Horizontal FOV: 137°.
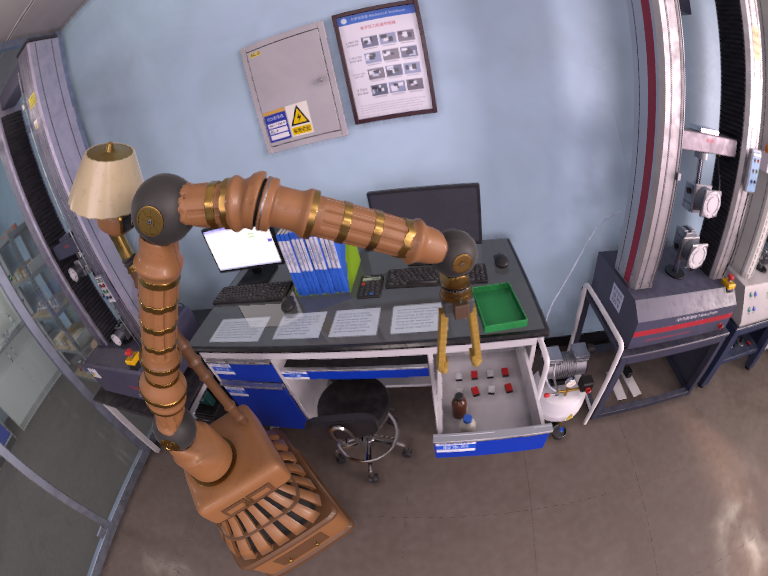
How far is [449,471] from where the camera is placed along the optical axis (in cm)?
141.4

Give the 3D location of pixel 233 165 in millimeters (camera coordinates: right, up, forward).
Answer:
(-757, 616, 1412)

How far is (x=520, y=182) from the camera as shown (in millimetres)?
1334

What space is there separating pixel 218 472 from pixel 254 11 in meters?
1.814

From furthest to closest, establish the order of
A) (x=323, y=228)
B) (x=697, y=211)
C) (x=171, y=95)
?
(x=171, y=95) > (x=697, y=211) > (x=323, y=228)

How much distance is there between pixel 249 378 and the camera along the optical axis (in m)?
1.343

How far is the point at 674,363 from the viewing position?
1445 mm

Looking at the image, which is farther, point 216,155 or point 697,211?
point 216,155

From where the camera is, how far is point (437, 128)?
1241 millimetres

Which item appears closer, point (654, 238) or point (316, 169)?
point (654, 238)

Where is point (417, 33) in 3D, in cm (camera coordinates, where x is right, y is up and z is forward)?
(13.3, 101.2, 99.2)

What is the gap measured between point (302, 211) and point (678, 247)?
1.574m

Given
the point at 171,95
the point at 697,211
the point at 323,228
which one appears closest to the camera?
the point at 323,228

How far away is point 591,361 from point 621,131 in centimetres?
138.5

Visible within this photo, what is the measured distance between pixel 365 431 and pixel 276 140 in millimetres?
1292

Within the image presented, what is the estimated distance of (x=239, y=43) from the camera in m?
1.043

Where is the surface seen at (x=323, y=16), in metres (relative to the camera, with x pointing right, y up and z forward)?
(-0.250, 1.121, 0.975)

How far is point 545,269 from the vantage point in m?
1.588

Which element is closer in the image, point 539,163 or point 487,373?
point 487,373

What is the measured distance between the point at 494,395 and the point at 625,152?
4.248 feet

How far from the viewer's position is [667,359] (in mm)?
1519

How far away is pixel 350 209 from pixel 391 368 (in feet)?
2.610

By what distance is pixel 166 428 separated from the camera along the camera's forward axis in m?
0.706
